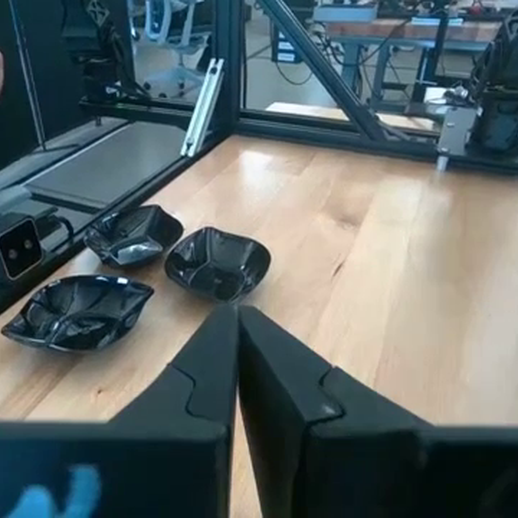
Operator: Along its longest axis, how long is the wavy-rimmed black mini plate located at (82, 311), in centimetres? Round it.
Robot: Approx. 9 centimeters
